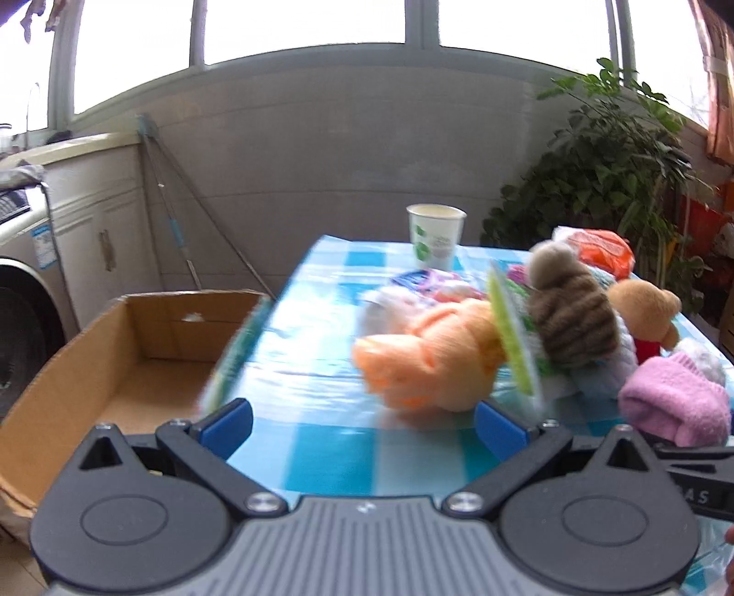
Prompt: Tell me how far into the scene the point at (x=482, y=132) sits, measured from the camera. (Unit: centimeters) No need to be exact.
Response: 87 cm from the camera.

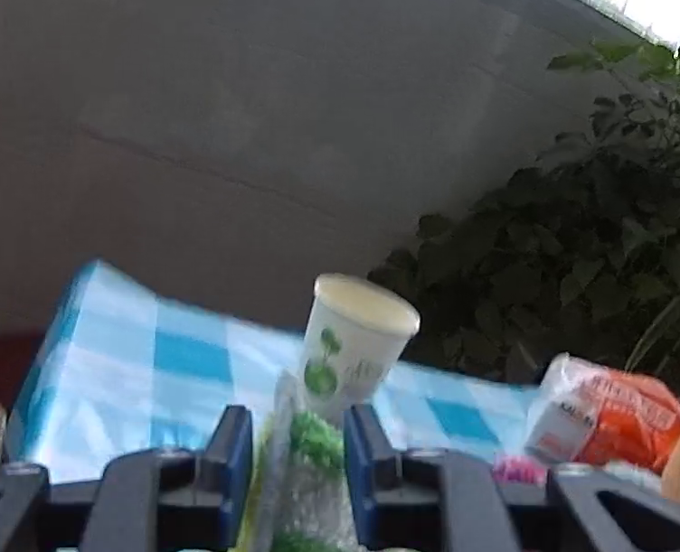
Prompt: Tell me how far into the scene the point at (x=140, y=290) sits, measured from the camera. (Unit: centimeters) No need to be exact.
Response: 51 cm from the camera.

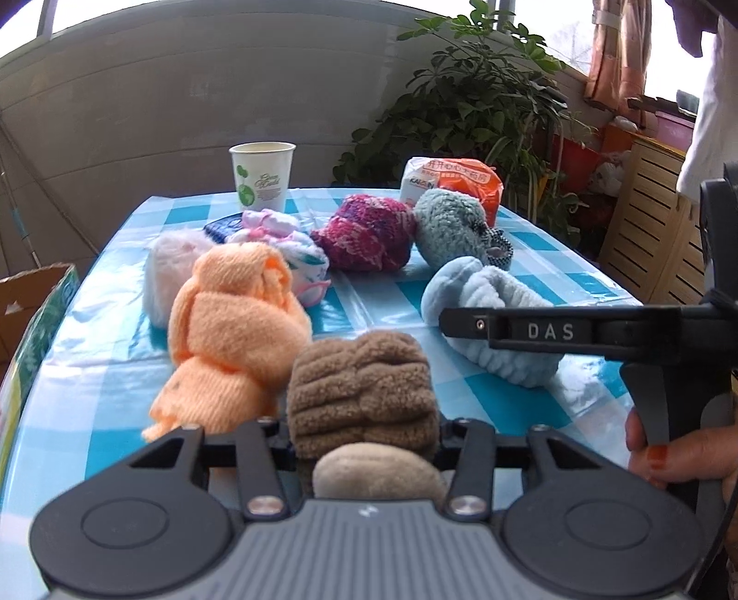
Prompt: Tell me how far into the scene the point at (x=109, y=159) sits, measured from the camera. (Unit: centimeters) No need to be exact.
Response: 68 cm from the camera.

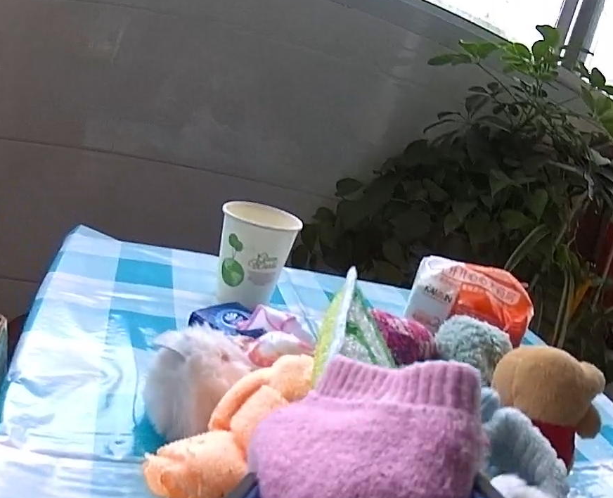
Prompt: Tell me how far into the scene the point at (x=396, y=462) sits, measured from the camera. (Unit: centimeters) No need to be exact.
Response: 11 cm from the camera.

